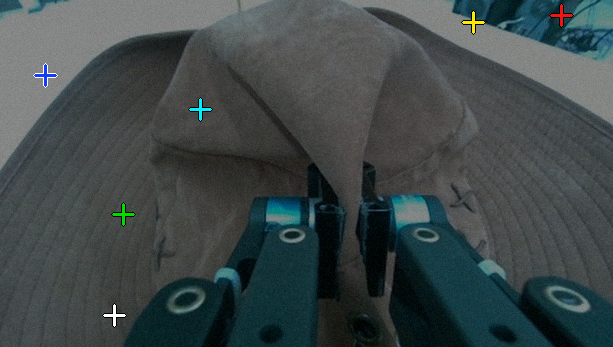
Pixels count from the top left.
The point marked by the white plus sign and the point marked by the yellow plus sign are 47 centimetres apart.
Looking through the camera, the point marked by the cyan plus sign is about 16 centimetres away.
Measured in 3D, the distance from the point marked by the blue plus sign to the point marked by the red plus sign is 182 centimetres.
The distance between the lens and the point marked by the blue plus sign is 33 centimetres.
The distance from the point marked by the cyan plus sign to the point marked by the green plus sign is 10 centimetres.
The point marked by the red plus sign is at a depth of 136 centimetres.
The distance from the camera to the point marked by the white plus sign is 17 centimetres.
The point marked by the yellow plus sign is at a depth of 40 centimetres.
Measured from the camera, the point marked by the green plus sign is 21 centimetres away.
